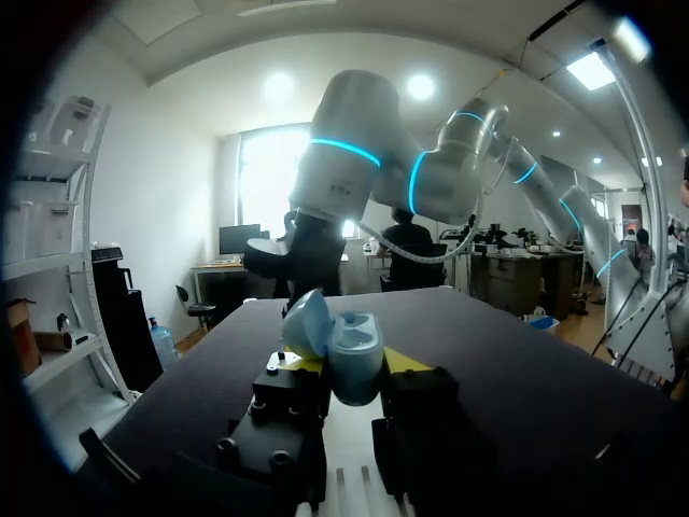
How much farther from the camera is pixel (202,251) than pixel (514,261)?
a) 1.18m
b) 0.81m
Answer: b
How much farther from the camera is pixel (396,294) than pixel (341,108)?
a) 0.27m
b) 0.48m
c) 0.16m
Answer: b
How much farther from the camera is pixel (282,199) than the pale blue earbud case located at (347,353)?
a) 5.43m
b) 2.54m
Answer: b
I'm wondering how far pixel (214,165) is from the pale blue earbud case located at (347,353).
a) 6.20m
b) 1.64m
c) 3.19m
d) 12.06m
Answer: c
